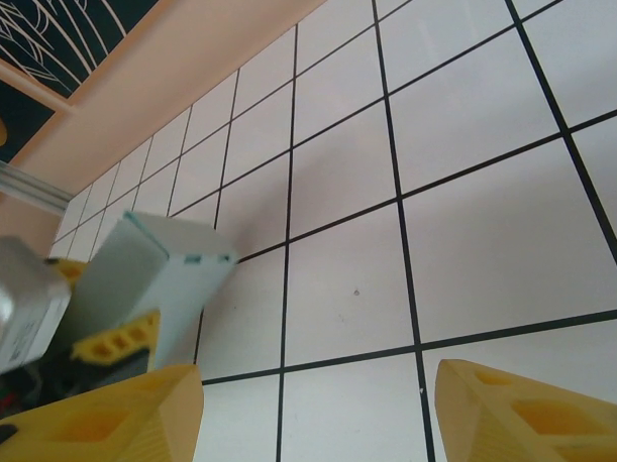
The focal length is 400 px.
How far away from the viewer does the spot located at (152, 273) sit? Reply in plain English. Close to 22.3 centimetres.
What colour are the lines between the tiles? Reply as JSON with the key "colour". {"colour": "black"}
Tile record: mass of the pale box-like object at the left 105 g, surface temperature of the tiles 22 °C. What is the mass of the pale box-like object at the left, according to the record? The pale box-like object at the left has a recorded mass of 105 g.
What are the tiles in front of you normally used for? Covering floors or walls
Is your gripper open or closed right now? Your gripper is open.
